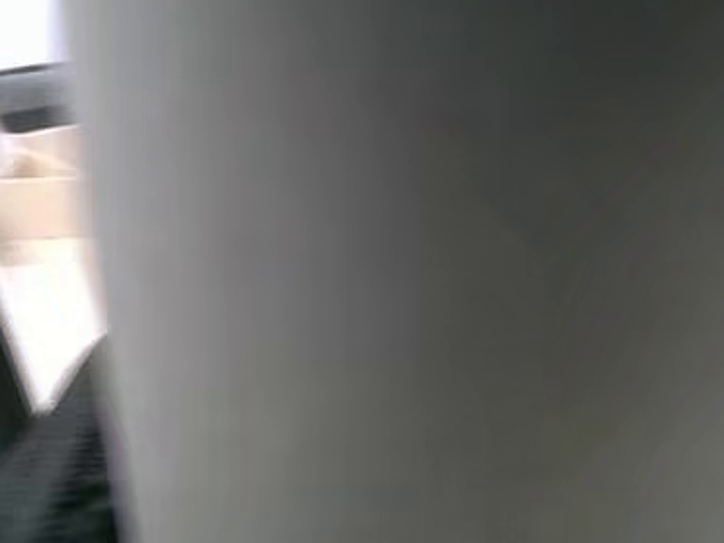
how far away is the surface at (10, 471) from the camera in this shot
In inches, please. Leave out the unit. 2.7
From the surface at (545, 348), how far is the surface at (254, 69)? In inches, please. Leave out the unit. 1.0
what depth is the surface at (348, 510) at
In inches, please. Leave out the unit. 2.3
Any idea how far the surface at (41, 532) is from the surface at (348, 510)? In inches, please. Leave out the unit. 1.0
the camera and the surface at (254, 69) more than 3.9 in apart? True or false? False
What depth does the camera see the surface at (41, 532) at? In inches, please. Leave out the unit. 2.5
